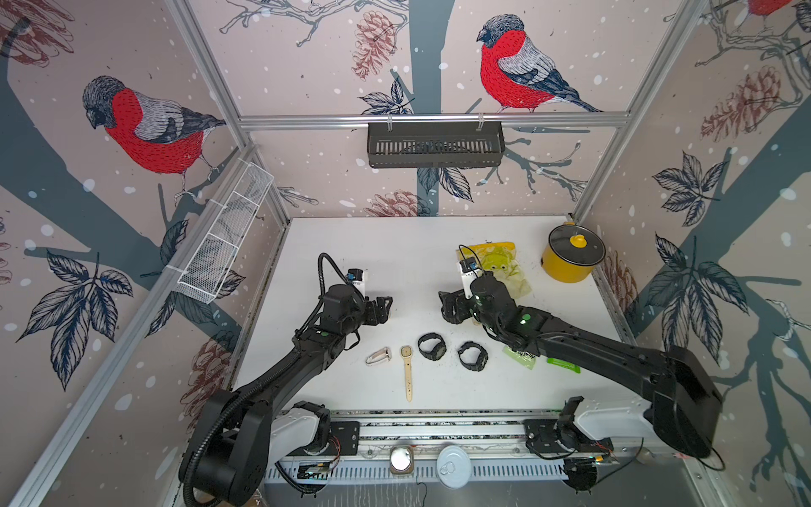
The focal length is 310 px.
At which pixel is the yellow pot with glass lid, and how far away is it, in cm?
(571, 252), 97.2 cm
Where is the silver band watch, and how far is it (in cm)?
(383, 354), 87.9 cm
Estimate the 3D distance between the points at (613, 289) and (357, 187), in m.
0.985
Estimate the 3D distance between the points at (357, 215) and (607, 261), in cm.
95.0
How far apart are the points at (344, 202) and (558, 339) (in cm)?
93.0
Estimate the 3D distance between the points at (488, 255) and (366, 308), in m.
0.515
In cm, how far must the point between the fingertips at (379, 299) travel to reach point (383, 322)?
10.1
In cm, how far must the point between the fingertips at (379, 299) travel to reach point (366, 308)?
10.4
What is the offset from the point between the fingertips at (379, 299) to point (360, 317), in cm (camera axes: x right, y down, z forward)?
-3.4, 2.1, -12.6
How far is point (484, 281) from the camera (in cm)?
63.3
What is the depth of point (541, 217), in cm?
123.4
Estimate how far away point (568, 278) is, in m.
1.046
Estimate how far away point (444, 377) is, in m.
0.844
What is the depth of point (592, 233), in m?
1.021
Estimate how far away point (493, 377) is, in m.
0.849
